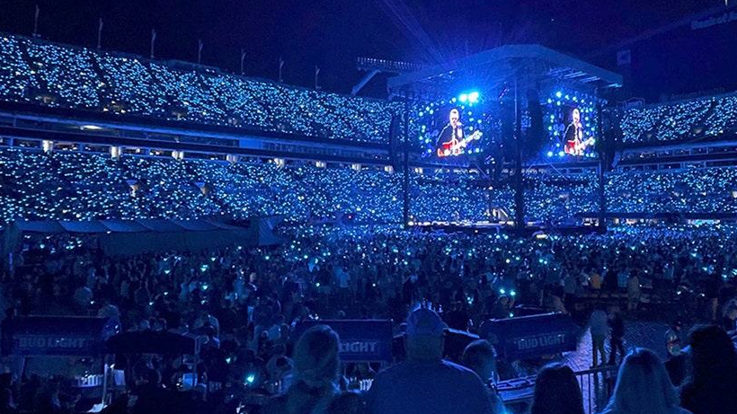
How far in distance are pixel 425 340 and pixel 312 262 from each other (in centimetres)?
1702

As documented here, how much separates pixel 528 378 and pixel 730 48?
7743cm

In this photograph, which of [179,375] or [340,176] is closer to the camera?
[179,375]

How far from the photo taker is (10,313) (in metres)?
9.96

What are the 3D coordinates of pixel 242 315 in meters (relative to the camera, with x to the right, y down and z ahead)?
(-2.43, 2.09, 12.18)

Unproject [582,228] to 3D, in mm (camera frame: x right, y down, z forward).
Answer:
(13270, 1320, 37375)

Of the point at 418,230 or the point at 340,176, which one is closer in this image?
the point at 418,230

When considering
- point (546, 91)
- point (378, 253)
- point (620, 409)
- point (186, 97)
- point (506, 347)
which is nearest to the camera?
point (620, 409)

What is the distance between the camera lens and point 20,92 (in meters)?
45.0

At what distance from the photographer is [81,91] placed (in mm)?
49073

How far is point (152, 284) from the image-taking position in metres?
16.8

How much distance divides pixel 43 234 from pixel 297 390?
28.2 m

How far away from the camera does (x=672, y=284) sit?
51.3 ft

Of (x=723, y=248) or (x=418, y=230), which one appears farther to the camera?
(x=418, y=230)

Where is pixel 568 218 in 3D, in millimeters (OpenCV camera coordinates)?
(16828, 963, 50810)

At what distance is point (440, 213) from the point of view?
55.8 meters

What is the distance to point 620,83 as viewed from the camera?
40.7 metres

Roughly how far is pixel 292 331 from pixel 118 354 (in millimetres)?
2731

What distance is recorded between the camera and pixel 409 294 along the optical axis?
13987 mm

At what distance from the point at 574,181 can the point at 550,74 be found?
743 cm

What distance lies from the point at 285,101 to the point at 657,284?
51518 millimetres

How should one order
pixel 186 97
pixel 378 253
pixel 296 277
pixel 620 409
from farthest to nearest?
pixel 186 97
pixel 378 253
pixel 296 277
pixel 620 409

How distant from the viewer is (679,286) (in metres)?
15.3
